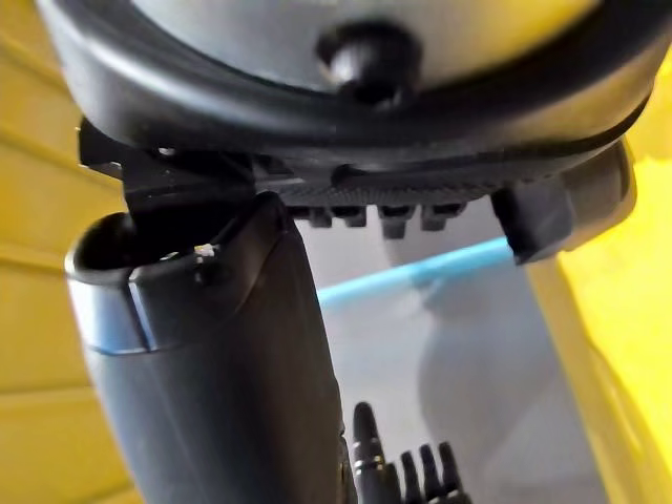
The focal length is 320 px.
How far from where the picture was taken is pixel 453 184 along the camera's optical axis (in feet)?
0.242

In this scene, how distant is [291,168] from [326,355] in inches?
2.13

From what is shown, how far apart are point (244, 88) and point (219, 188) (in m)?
0.023

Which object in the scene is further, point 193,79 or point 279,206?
point 279,206

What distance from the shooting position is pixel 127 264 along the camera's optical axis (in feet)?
0.224

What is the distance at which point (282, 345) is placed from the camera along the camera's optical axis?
2.75 inches

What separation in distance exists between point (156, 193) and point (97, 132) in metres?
0.021

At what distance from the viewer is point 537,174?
0.224ft

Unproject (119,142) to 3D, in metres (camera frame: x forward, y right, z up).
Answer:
(0.069, -0.049, 0.025)

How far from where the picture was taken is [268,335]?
6.5 centimetres

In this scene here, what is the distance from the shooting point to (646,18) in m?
0.048

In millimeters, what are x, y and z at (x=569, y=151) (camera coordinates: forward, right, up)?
(65, 47, 22)

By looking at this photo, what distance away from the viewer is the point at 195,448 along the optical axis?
0.197ft

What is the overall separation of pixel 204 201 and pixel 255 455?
54 millimetres

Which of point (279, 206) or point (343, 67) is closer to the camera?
point (343, 67)

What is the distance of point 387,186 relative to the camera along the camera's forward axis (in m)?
0.077

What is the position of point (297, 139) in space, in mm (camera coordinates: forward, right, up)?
(56, -8, 21)

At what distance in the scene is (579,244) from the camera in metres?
0.147
